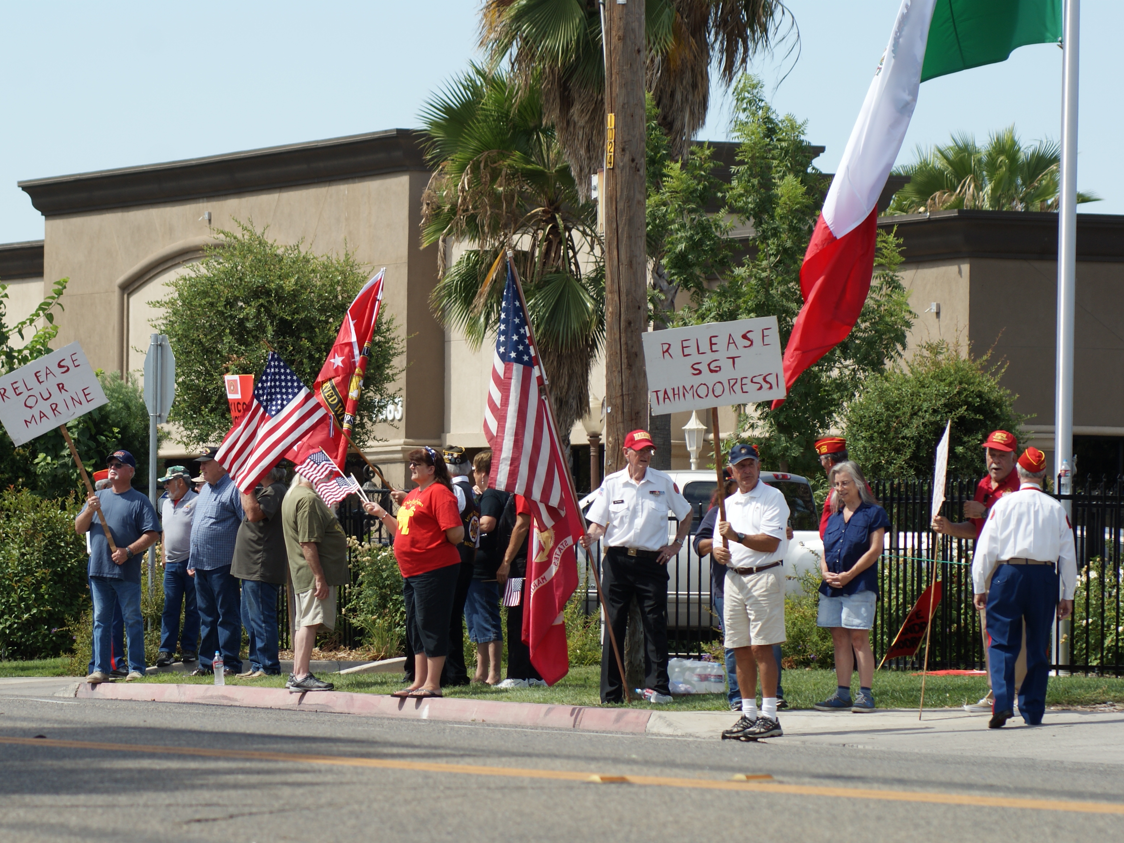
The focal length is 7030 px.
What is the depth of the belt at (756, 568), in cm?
4260.0
